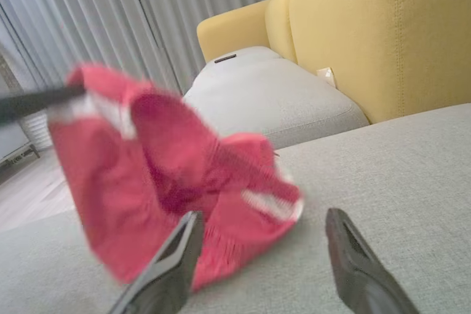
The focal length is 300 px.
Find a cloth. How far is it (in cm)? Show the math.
Position in the image: (152, 168)
Opposite edges: (53, 143), (271, 245)
Apparent size = sqrt((271 - 53)**2 + (245 - 143)**2) = 241 px
Real size ~ 19.6 cm
Distance from the camera = focal length * real size / apparent size = 300 * 19.6 / 241 = 24.4 cm
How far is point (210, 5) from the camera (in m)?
3.325
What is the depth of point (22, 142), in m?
2.700
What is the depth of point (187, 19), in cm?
337.5
